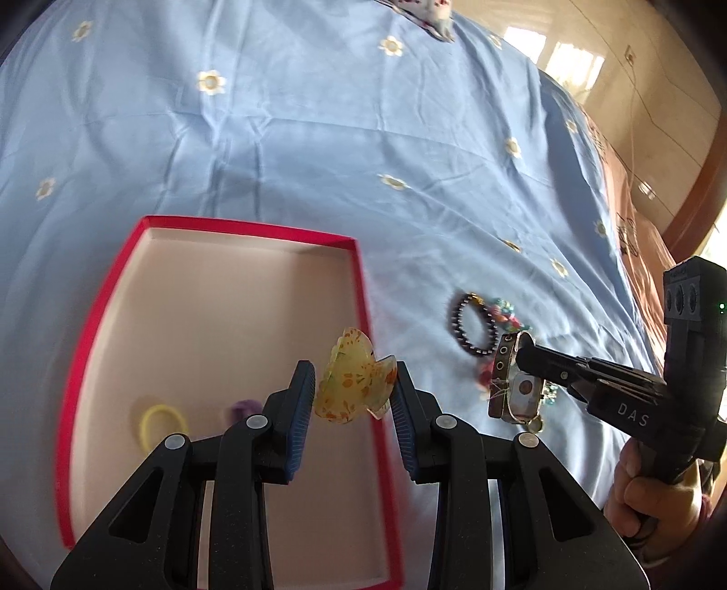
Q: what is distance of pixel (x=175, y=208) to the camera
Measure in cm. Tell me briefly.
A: From the lens, pixel (x=175, y=208) is about 28.4 cm away.
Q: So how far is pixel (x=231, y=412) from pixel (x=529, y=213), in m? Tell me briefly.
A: The Euclidean distance from pixel (x=231, y=412) to pixel (x=529, y=213) measures 0.618 m.
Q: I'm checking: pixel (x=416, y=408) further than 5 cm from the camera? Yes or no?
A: Yes
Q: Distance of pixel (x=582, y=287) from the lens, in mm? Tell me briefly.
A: Along the camera's viewing axis, pixel (x=582, y=287) is 387 mm out.
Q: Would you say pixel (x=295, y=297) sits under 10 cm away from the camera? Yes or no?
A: No
